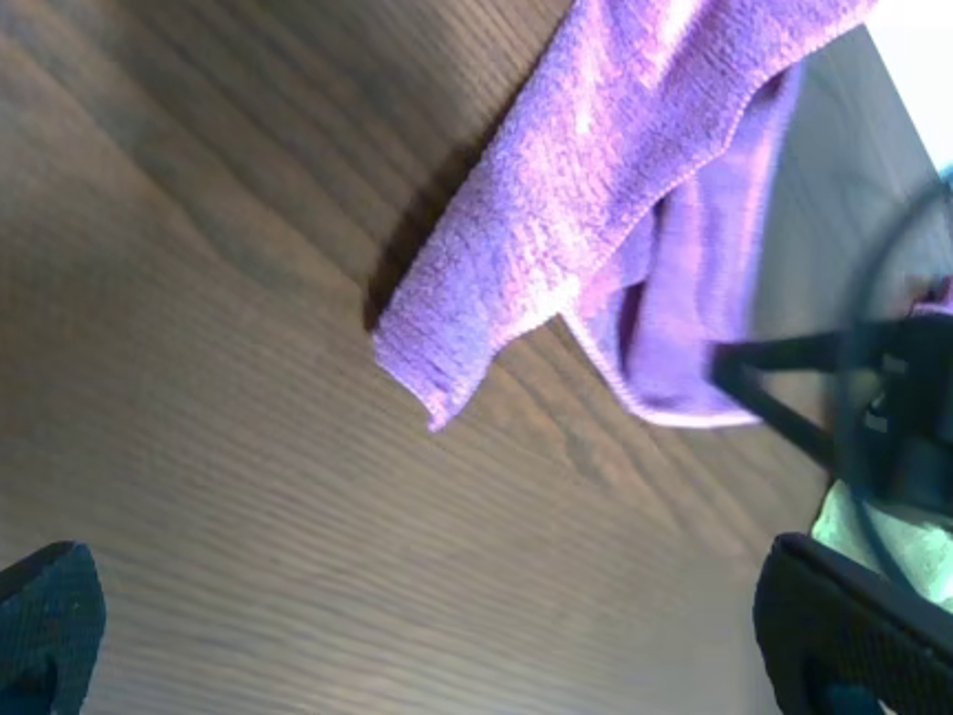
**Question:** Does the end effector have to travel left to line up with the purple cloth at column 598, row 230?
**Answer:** no

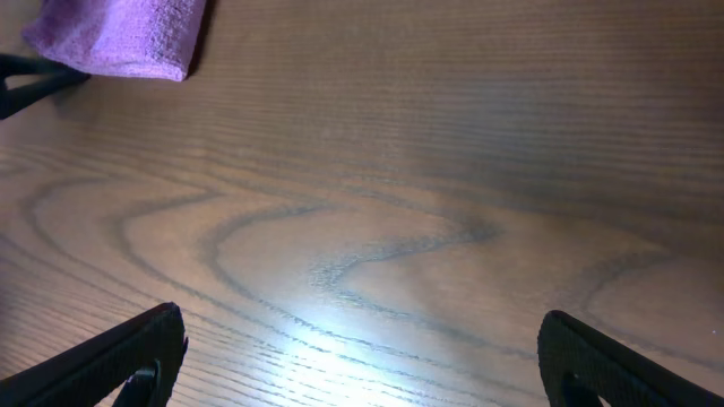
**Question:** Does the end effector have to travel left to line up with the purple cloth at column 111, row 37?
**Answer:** yes

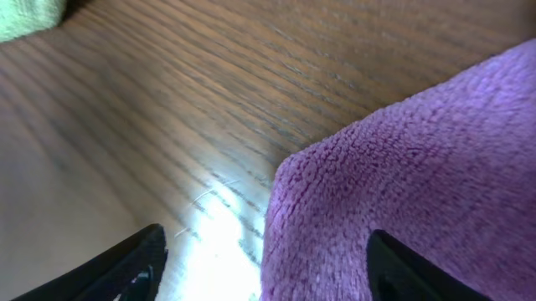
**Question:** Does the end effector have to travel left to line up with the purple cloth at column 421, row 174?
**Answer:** no

